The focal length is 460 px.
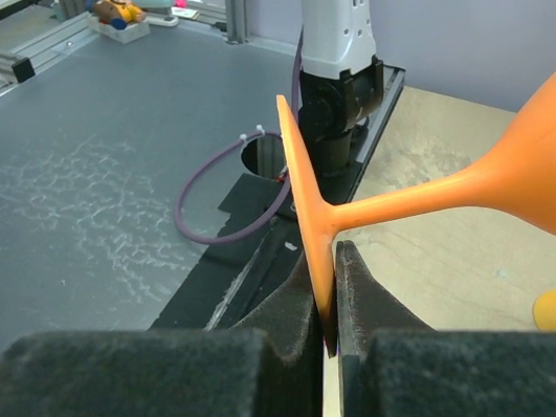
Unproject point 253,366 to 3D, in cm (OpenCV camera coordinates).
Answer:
(-0.2, 1.2, 3.5)

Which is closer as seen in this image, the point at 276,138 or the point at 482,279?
the point at 482,279

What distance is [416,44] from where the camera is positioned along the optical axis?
2.300 ft

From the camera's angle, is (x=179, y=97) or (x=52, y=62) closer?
(x=179, y=97)

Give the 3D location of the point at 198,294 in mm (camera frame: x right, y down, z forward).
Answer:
(-72, 80, 438)

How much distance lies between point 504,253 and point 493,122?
0.27 m

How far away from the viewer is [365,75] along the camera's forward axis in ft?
1.48

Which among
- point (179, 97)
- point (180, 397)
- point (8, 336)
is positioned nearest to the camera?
point (180, 397)

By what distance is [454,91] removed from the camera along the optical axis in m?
0.72

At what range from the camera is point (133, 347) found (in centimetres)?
3.5

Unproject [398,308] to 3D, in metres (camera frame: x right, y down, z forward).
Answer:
(0.024, 0.019, 0.087)

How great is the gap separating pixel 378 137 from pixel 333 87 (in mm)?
205

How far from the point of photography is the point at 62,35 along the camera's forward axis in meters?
0.80

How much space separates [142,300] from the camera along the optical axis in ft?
1.43

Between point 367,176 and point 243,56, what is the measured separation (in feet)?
1.11

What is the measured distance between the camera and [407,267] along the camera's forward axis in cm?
46.5

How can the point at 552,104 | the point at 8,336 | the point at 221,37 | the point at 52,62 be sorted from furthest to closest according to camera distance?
the point at 221,37 → the point at 52,62 → the point at 8,336 → the point at 552,104

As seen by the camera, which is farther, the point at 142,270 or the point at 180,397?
the point at 142,270

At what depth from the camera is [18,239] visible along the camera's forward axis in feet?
1.61

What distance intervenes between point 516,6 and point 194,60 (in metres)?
0.50

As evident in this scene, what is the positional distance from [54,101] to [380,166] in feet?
1.50

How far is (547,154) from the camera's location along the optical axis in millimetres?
112

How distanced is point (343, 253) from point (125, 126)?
0.56 meters
